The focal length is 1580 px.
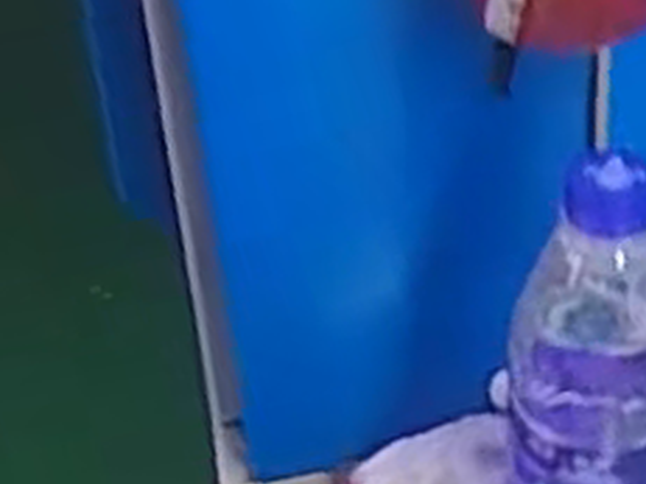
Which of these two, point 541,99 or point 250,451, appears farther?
point 250,451

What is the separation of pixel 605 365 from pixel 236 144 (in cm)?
20.5

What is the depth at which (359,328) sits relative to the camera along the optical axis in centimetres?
73.6

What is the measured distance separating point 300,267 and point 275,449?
9.8cm

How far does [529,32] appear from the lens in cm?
50.4

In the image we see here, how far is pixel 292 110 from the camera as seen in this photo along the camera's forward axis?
2.176ft

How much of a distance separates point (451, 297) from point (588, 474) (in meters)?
0.191

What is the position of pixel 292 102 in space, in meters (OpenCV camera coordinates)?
(-0.013, -0.058, 0.659)

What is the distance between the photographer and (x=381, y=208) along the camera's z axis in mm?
699

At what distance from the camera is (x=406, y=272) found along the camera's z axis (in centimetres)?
71.9

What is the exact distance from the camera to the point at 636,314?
1.755ft

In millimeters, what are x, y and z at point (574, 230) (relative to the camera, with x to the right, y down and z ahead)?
(81, -3, 508)

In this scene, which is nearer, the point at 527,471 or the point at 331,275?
the point at 527,471

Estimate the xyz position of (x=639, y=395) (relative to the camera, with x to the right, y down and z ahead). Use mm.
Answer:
(111, 54, 552)

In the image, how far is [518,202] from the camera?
2.275ft

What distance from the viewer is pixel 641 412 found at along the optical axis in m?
0.548

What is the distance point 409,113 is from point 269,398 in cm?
16.9

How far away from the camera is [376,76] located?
2.138 ft

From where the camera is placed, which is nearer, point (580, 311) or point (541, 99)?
point (580, 311)

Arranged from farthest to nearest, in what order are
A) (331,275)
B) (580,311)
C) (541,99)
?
1. (331,275)
2. (541,99)
3. (580,311)

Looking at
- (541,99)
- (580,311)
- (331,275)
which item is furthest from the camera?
(331,275)

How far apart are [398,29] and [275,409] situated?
0.215 metres

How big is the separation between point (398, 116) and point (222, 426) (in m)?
0.184
